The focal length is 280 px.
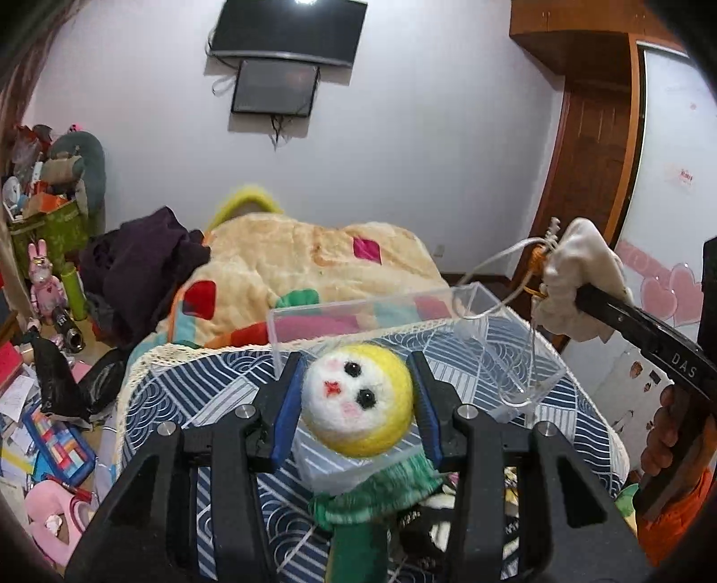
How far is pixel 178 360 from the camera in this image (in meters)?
0.260

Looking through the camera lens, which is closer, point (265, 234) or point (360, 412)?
point (360, 412)

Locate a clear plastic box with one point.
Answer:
(471, 327)

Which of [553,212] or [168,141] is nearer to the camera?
[168,141]

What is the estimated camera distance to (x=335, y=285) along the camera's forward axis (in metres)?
0.621

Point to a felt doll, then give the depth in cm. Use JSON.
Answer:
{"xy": [356, 398], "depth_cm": 9.1}

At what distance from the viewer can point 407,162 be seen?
150.8 centimetres

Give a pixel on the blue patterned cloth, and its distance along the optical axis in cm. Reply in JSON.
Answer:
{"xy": [188, 395], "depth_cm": 22.7}

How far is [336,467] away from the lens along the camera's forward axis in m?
0.191

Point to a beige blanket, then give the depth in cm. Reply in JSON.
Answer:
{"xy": [313, 255], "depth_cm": 69.8}

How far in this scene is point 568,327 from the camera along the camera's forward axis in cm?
15.6

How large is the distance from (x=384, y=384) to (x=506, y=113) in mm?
2184

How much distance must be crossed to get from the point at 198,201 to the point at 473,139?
5.711ft

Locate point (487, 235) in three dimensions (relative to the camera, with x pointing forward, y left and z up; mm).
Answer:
(2019, -1035, 443)

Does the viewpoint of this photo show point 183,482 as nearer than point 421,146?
Yes

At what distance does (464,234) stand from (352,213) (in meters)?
0.907

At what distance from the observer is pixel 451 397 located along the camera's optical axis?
0.276ft

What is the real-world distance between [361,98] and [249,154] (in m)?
0.664

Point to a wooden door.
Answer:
(591,148)

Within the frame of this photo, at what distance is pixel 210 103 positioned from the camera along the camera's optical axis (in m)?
0.992

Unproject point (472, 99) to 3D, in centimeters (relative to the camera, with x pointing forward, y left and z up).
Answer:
(137.3, -74.5, 124.9)

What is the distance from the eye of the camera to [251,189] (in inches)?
51.99
